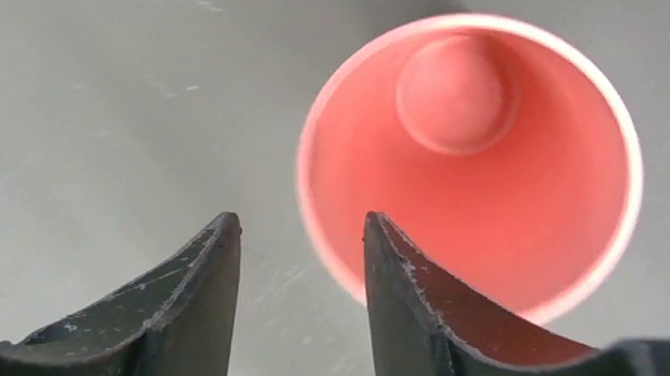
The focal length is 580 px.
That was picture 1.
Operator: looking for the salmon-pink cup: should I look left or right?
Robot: right
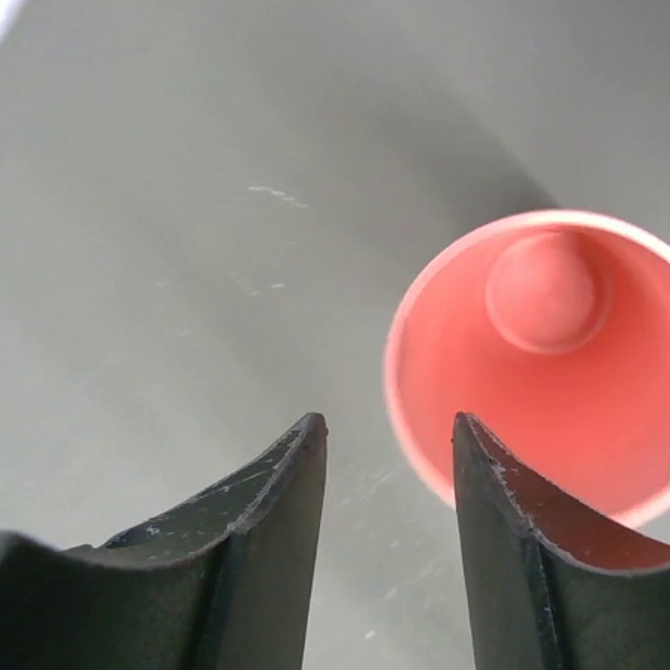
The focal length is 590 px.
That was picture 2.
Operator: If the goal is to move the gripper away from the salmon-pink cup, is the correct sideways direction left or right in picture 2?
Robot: left
